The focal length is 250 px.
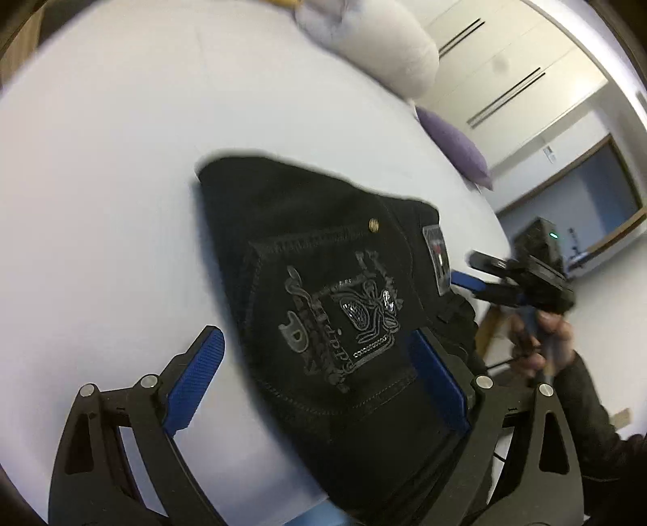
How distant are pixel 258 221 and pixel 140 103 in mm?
232

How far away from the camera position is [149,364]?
0.396 ft

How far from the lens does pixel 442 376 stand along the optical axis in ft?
0.244

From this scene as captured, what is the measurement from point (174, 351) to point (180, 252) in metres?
0.073

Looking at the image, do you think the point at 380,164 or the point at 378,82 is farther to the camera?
the point at 378,82

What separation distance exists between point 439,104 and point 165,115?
94.49 inches

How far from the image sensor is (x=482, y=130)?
1.612 meters

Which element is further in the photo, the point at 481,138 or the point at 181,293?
the point at 481,138

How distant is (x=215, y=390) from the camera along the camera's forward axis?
138 millimetres

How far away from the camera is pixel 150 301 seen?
0.454 feet

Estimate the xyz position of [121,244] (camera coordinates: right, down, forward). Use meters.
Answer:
(-0.144, -0.012, 0.140)

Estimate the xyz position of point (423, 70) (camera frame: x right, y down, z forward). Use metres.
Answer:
(0.468, -0.844, 0.798)

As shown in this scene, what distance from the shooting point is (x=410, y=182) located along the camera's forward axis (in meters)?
0.490

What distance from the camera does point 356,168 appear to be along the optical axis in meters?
0.375

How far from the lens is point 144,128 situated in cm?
19.0

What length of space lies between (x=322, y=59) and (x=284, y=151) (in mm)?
666

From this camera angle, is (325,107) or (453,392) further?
(325,107)

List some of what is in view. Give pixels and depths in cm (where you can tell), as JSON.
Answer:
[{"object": "purple cushion", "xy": [457, 146], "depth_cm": 80.1}, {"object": "grey embroidered crest", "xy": [344, 320]}, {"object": "brass rivet", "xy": [374, 225]}, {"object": "white pillow", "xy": [388, 53], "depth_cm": 68.9}]
